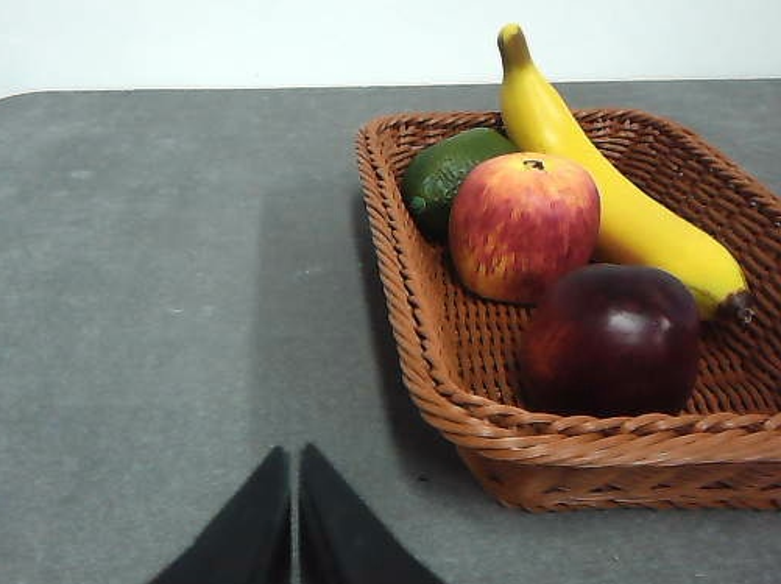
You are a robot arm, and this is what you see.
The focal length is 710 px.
Question: If you stood in front of the camera looking at it, would the banana be on your right?
Answer: No

Question: If this photo were rotated 90 degrees clockwise, would the banana be below or above the red-yellow apple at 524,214?
Answer: Below

Question: Which way should the gripper move sideways to back away from the red-yellow apple, right or left, from the camera's view?
Answer: Left

Question: Which way should the camera turn, right or left, for the wicker basket at 714,455 to leave the frame before whatever is at the centre of the current view does?
Answer: Left

